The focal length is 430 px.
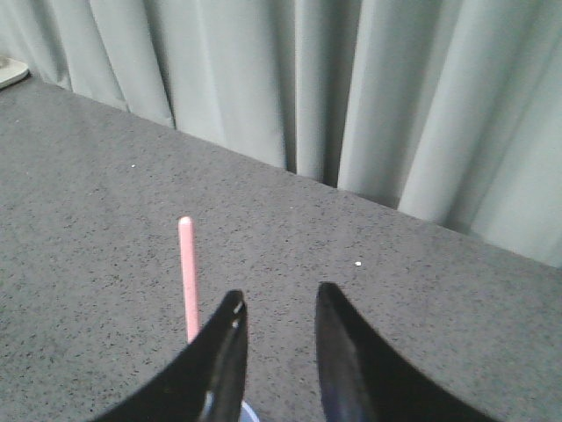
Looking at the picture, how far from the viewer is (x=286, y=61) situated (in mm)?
517

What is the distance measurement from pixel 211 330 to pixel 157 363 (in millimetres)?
329

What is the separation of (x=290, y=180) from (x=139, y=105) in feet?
0.915

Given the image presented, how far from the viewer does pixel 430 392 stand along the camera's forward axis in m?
0.066

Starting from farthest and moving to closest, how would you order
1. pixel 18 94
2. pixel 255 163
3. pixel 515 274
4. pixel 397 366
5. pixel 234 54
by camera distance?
pixel 18 94 → pixel 255 163 → pixel 234 54 → pixel 515 274 → pixel 397 366

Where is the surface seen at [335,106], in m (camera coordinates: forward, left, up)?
(0.535, -0.071, 0.116)

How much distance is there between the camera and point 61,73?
75.8cm

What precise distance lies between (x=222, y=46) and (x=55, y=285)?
32.0 cm

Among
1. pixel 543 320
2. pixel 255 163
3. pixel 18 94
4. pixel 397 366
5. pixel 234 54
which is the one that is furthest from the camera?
pixel 18 94

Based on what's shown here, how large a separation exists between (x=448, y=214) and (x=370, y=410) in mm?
501

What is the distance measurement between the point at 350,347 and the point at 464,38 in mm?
383

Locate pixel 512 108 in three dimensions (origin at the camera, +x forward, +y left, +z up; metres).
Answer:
(0.429, -0.230, 0.091)

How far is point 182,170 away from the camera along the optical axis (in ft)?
1.936

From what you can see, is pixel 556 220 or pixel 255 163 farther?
pixel 255 163

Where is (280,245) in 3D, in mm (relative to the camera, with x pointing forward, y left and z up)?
(488, -3, -51)

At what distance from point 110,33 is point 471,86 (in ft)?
1.528

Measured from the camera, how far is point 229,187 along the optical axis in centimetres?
56.4

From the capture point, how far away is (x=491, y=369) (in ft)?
1.240

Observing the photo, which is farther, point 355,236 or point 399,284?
point 355,236

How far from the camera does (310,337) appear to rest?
40.2cm

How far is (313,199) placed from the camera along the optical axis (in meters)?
0.546

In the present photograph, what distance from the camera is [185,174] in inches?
23.04

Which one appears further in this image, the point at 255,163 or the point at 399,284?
the point at 255,163
